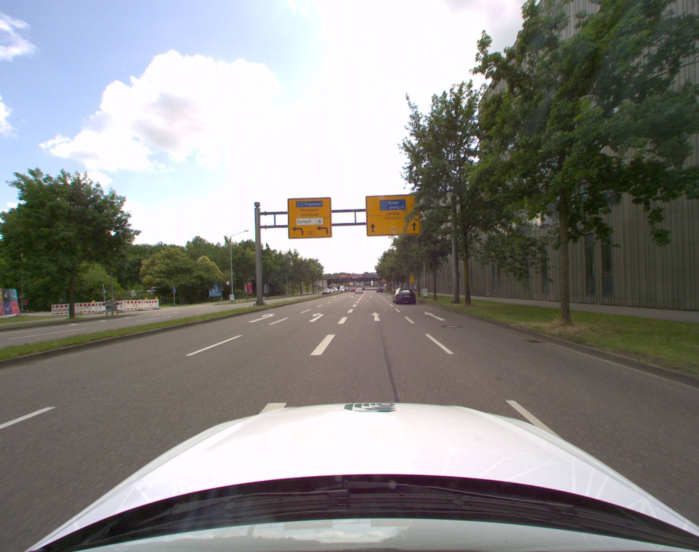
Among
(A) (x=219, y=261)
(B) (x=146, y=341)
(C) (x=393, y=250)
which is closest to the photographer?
(B) (x=146, y=341)

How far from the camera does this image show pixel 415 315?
1607 centimetres

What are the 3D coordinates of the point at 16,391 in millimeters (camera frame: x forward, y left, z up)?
(4953, 5028, -1732)

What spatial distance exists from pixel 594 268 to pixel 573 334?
13.0m

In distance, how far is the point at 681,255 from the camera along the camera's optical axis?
485 inches

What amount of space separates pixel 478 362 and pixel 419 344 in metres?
2.17

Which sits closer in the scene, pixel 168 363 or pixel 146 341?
pixel 168 363

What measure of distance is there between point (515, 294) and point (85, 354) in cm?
2881

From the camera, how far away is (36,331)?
15437 mm

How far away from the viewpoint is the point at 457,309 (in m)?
17.5

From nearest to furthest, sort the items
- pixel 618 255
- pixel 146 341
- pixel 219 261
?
pixel 146 341
pixel 618 255
pixel 219 261

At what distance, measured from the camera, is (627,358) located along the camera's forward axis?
559 cm

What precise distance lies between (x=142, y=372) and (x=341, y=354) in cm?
374

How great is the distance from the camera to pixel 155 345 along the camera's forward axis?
8.68m

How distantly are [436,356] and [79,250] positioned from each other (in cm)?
2509

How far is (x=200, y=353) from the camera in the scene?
751 cm

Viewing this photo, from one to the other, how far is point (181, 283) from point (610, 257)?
49083 mm

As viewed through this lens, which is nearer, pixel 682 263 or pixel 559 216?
pixel 559 216

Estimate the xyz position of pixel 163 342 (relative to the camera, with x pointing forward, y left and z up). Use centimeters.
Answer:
(906, 525, -187)

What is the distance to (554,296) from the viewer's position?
21.3 m

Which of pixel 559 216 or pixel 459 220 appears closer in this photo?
pixel 559 216

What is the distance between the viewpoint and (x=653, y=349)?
19.3ft

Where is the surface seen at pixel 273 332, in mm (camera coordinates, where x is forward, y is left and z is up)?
(10711, 2555, -1911)
